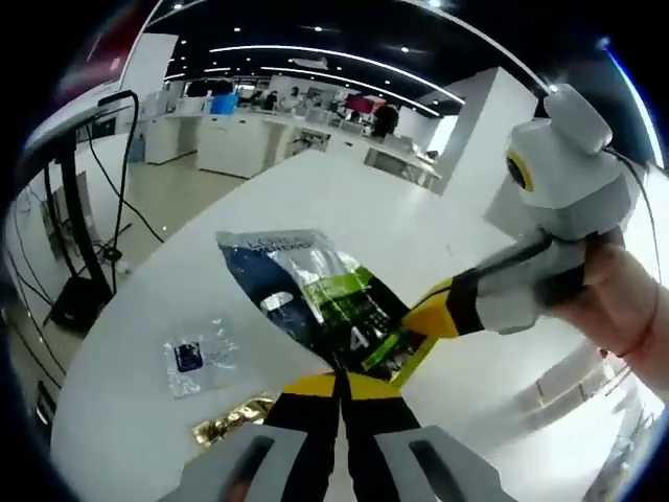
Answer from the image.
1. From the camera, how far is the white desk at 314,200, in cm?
40.4 centimeters
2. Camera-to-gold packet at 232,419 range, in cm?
11.0 centimeters
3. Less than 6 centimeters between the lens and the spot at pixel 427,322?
no
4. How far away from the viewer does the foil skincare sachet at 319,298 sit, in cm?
15.0 centimeters
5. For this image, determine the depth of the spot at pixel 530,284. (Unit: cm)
7.8 centimeters
